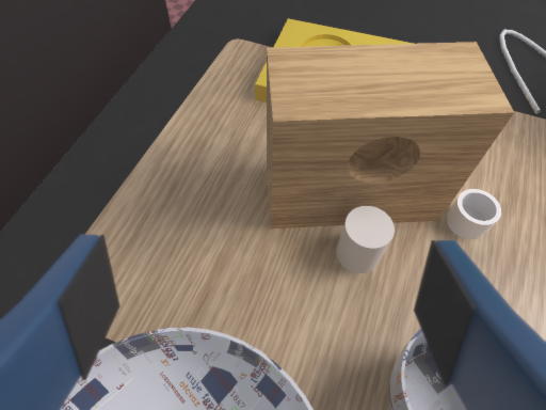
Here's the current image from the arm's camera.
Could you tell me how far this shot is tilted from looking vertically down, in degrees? 33
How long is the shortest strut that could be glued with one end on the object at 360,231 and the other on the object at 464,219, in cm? 6
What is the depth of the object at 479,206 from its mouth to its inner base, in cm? 2
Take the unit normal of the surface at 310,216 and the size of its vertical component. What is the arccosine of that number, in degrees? 90
